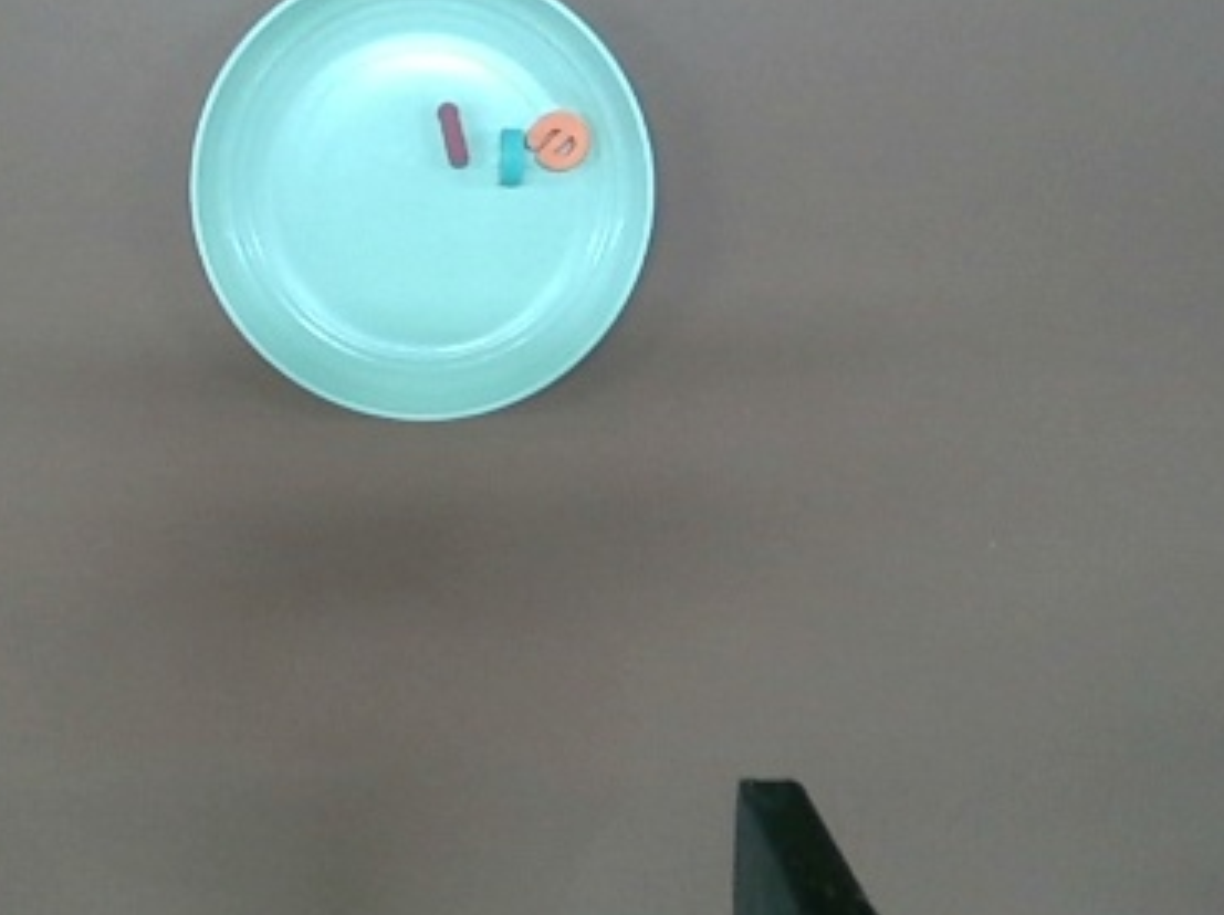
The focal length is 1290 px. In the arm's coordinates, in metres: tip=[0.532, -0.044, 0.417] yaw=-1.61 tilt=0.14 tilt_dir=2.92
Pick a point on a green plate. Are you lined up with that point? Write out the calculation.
Green plate: pixel (333, 240)
Spot straight below the gripper: (441, 248)
Error right in the picture ≈ -0.048 m
Error up in the picture ≈ 0.004 m
Picture right, in the arm's axes = (cos(yaw), sin(yaw)) = (cos(-1.61), sin(-1.61)) = (-0.039, -0.999)
Picture up, in the arm's axes = (-sin(yaw), cos(yaw)) = (0.999, -0.039)
Move = error right · picture right + error up · picture up = -0.048 · (-0.039, -0.999) + 0.004 · (0.999, -0.039) = (0.006, 0.048) m
Goal = tip + move = (0.532, -0.044) + (0.006, 0.048) = (0.538, 0.004) m
Length of the move = √(0.006² + 0.048²) = 0.048 m
Lined up (within 0.02 m)? 0.048 ≥ 0.02, so no
